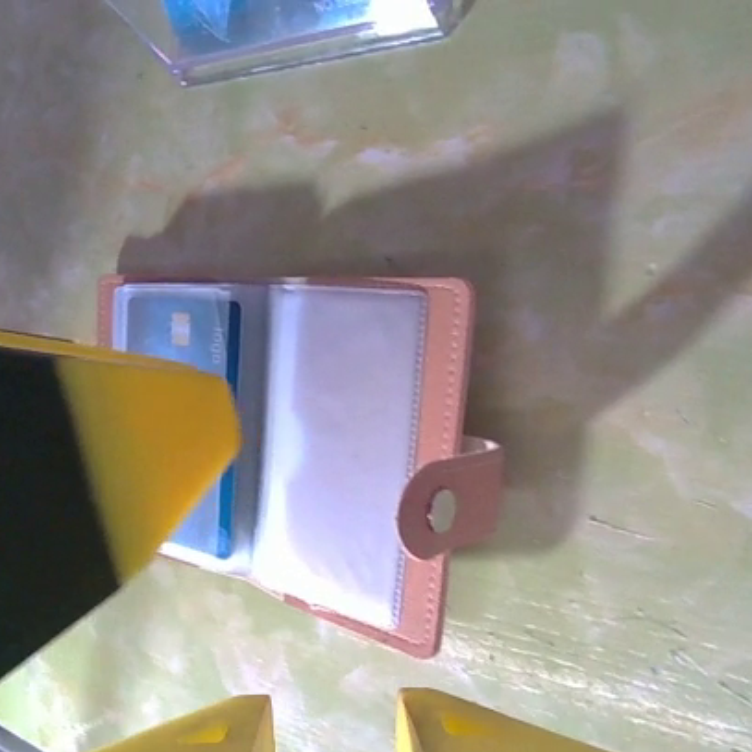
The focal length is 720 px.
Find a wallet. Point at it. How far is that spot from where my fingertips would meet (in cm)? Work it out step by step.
Where the fingertips would meet: at (334, 726), depth ≈ 9.3 cm
Wallet: at (344, 444), depth ≈ 21.1 cm
Forward = object depth - fingertip depth = 21.1 - 9.3 = 11.8 cm
Right of the fingertips ≈ 0.5 cm
Down from the fingertips ≈ -3.7 cm
Distance = sqrt(forward^2 + right^2 + down^2) = sqrt(11.8^2 + 0.5^2 + (-3.7)^2) = 12.4 cm
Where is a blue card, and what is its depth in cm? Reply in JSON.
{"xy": [204, 331], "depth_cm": 23.8}
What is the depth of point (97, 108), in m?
0.277
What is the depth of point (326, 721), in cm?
24.4
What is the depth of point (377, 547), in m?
0.206
